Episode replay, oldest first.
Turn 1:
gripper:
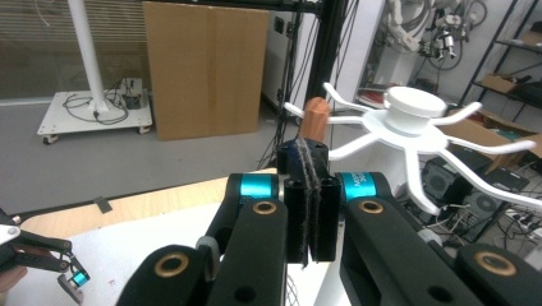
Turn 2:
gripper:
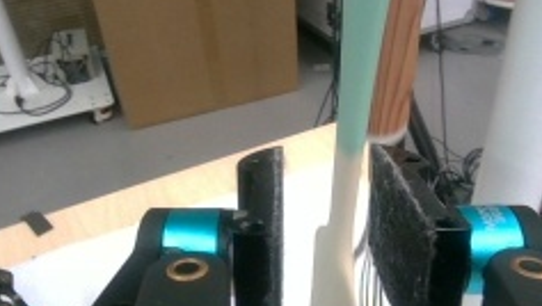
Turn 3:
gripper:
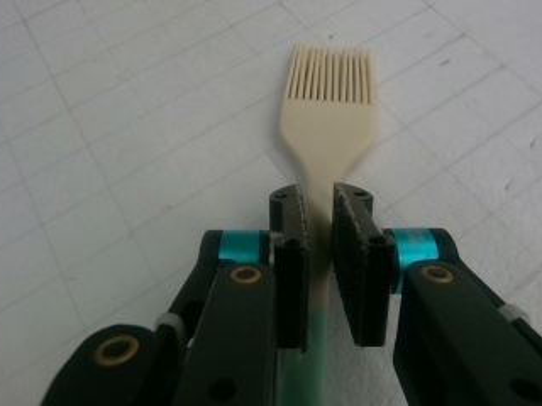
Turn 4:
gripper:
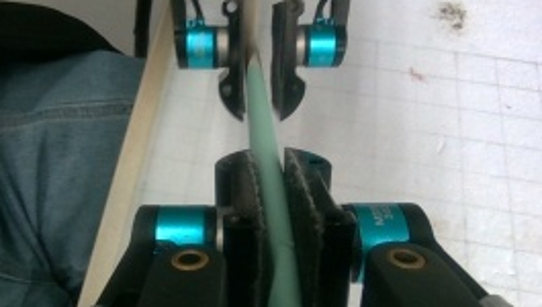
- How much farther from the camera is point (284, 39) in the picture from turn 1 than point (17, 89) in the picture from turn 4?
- 175 cm
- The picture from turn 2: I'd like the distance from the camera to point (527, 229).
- approximately 8 cm
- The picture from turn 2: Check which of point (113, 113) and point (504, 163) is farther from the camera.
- point (113, 113)
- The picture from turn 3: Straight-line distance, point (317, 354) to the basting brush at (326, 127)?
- approximately 7 cm
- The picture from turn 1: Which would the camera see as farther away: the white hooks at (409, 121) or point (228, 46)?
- point (228, 46)
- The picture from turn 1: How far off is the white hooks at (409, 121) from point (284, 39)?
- approximately 212 cm
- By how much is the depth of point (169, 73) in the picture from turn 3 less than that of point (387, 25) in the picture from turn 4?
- 15 cm
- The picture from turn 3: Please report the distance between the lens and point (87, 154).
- approximately 13 cm
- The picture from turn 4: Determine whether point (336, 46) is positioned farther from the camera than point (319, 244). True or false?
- true
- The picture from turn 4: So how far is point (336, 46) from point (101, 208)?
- approximately 22 cm
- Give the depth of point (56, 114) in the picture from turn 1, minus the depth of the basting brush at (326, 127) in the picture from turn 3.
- 179 cm
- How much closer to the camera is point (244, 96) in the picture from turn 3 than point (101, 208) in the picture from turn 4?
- 18 cm
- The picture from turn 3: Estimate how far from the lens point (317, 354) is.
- approximately 9 cm
